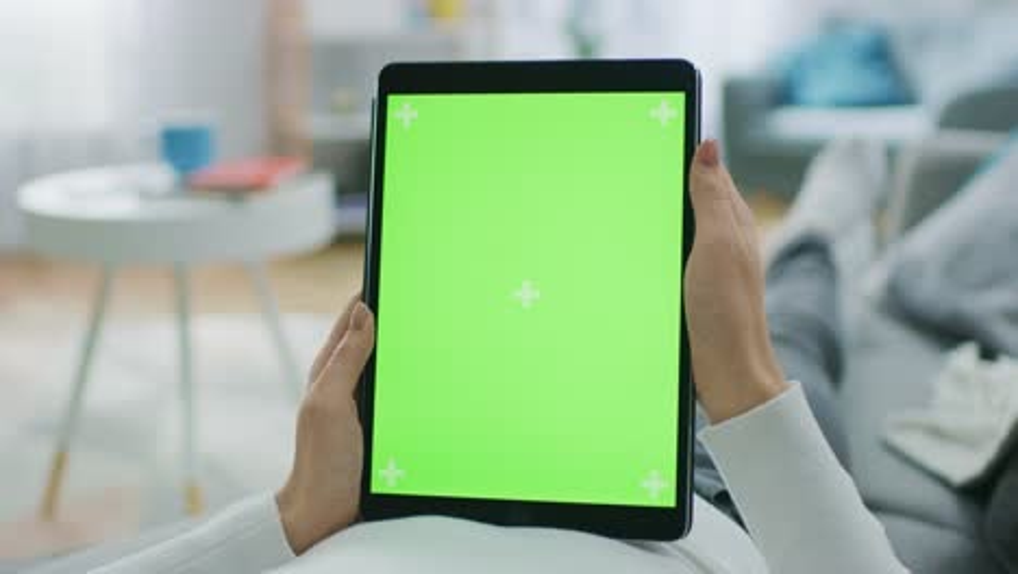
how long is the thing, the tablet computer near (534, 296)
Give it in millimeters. Around 262 millimeters, longest side.
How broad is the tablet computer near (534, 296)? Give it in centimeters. Best guess: 18.2 centimeters.
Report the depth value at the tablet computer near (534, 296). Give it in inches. Somewhere near 44.2 inches.
